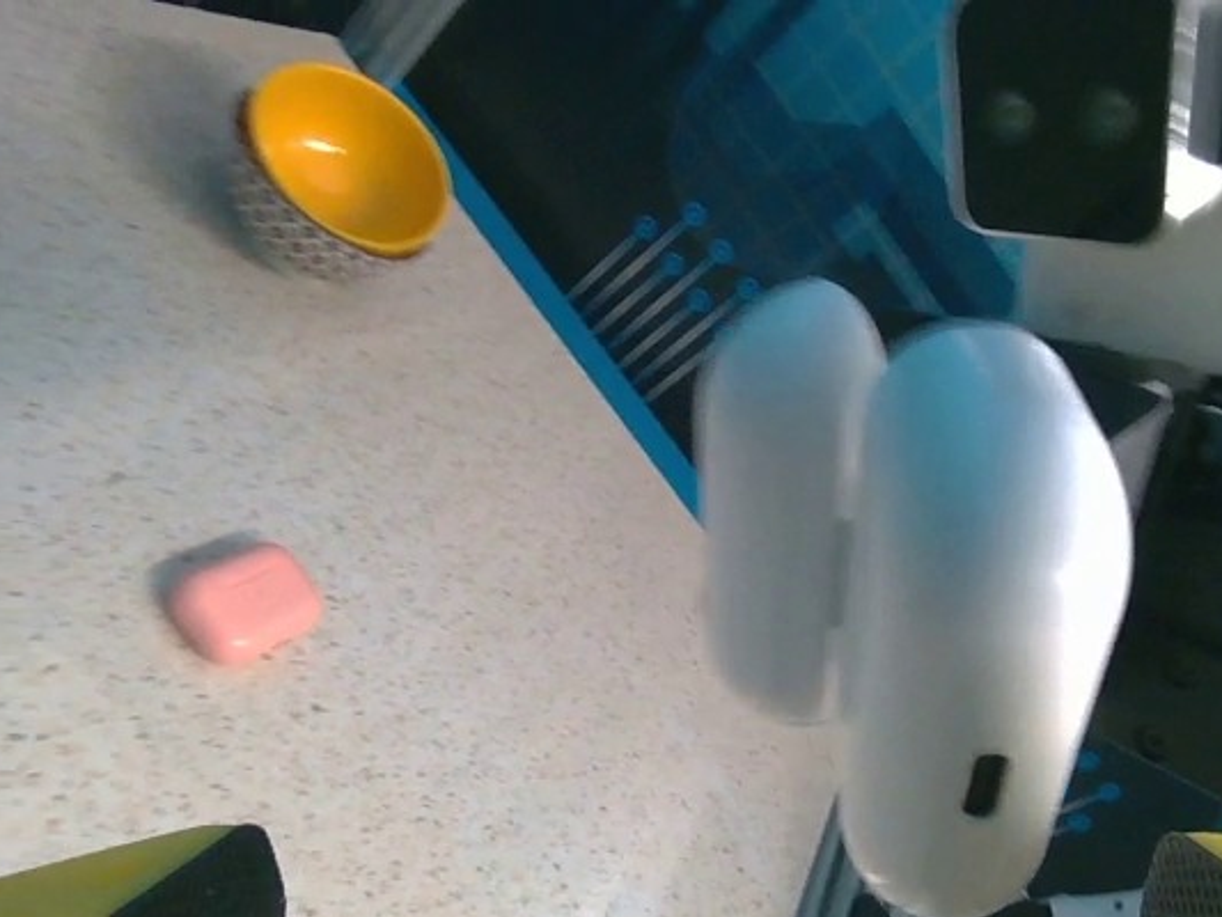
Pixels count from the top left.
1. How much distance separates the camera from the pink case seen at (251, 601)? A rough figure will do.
Looks like 37 cm.
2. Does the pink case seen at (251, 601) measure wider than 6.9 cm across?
no
